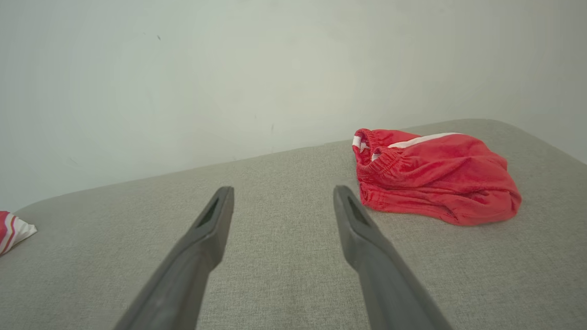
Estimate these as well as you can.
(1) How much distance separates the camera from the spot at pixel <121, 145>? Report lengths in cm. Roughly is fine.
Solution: 61
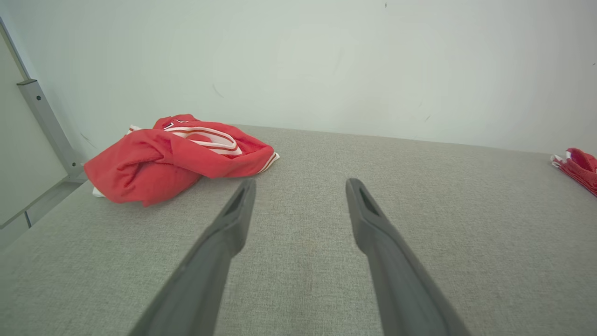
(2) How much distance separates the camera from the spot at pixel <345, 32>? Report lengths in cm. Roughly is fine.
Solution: 50
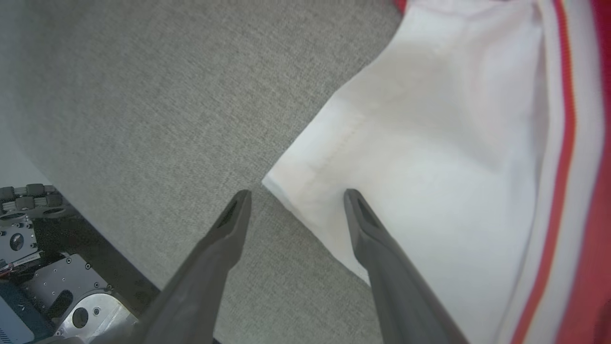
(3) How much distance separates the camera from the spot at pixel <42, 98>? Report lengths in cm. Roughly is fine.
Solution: 12
